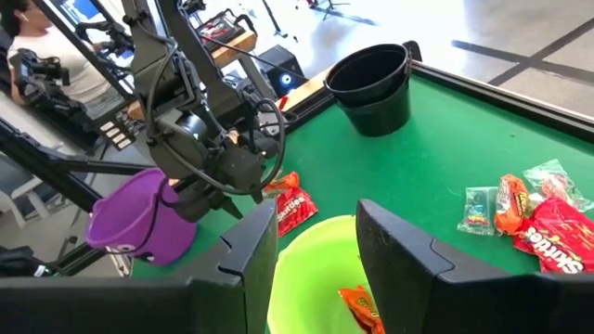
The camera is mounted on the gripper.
Pushing the orange candy packet at column 512, row 194 from its left side in the image, would it travel toward the middle or the edge of the photo?
the edge
If a fog effect that thickens with distance were added to this image, which of the red packet at column 295, row 205 or the orange candy packet at column 512, row 194 would look more washed out?
the red packet
To bring the camera into contact with one of the red packet at column 295, row 205 or the orange candy packet at column 512, row 194, which needs more travel?
the red packet
If the photo were cut along a vertical line running between the orange candy packet at column 512, row 194 and the red packet at column 295, row 205, which piece would hold the red packet at column 295, row 205, the left or right one?
left
